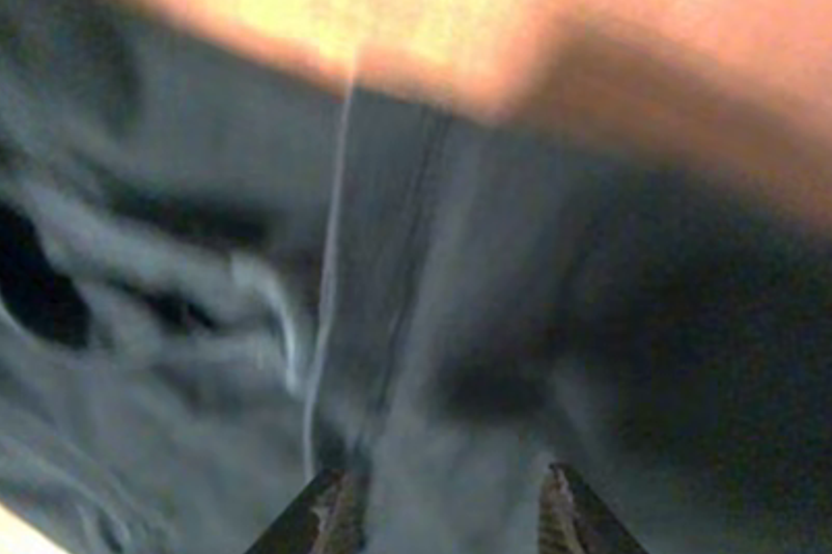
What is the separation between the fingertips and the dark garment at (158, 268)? Something like 4.8 in.
